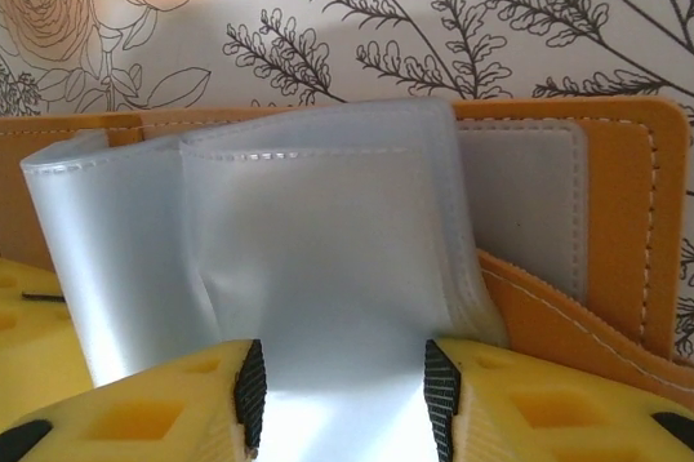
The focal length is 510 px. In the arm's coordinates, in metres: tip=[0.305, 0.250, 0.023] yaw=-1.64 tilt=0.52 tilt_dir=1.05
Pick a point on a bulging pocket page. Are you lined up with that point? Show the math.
Bulging pocket page: pixel (314, 234)
Spot straight below the gripper: (349, 360)
Offset right in the picture ≈ -0.005 m
Offset up in the picture ≈ 0.025 m
Picture right, in the arm's axes = (cos(yaw), sin(yaw)) = (cos(-1.64), sin(-1.64)) = (-0.069, -0.998)
Picture up, in the arm's axes = (-sin(yaw), cos(yaw)) = (0.998, -0.069)
Move = offset right * picture right + offset up * picture up = -0.005 * (-0.069, -0.998) + 0.025 * (0.998, -0.069) = (0.025, 0.003) m
New position = tip + move = (0.305, 0.250) + (0.025, 0.003) = (0.330, 0.253) m
Length of the move = sqrt(0.025^2 + 0.003^2) = 0.025 m
Lined up (within 0.02 m)? 0.025 >= 0.02, so no
